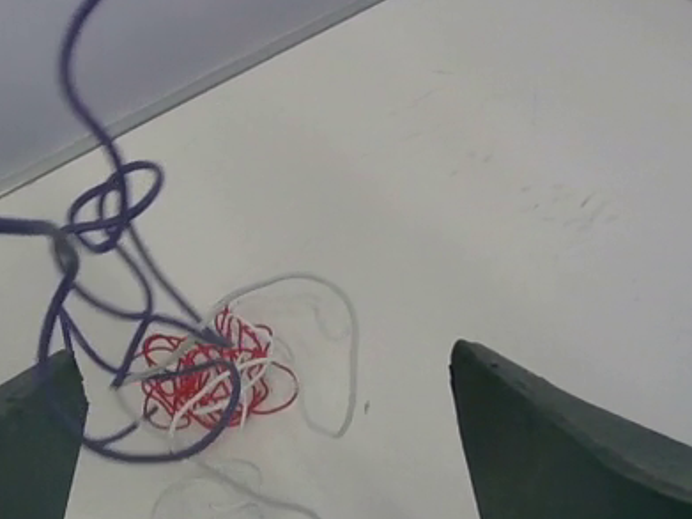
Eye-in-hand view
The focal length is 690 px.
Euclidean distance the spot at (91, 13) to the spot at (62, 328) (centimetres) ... 25.2
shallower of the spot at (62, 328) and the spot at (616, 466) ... spot at (616, 466)
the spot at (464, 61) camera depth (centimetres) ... 55.9
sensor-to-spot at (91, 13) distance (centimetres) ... 51.7
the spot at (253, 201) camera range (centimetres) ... 48.0
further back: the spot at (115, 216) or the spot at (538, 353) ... spot at (115, 216)
